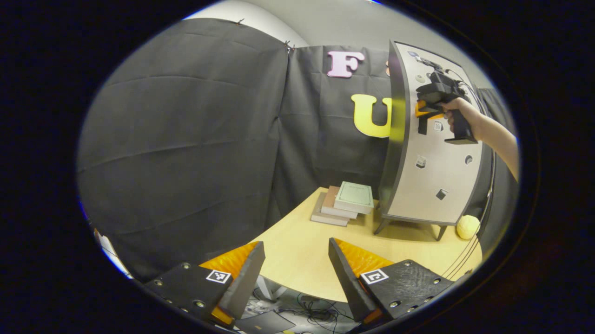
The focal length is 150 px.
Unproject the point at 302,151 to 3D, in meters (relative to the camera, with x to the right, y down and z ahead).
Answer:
(0.042, -0.138, 1.046)

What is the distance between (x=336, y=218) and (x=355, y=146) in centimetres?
54.5

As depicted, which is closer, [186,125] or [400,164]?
[400,164]

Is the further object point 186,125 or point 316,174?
point 316,174

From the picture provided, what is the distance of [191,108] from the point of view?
494mm

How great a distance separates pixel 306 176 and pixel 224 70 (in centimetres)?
95.8

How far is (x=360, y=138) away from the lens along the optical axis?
0.87 metres

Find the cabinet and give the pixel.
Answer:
[432, 153]

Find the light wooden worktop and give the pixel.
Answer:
(302,260)

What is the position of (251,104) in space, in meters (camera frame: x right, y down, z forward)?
(-0.269, -0.433, 0.779)

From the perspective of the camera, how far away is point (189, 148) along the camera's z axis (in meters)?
0.54

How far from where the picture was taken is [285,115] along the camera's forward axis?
3.347 ft

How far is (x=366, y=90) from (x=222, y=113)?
0.92 m

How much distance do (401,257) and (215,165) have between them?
977mm

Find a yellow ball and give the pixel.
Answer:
(468, 226)

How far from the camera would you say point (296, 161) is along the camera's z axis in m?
1.07

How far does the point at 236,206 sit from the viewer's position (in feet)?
2.78

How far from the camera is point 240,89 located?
682 mm

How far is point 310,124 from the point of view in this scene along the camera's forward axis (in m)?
0.98

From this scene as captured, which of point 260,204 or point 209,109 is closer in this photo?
point 209,109
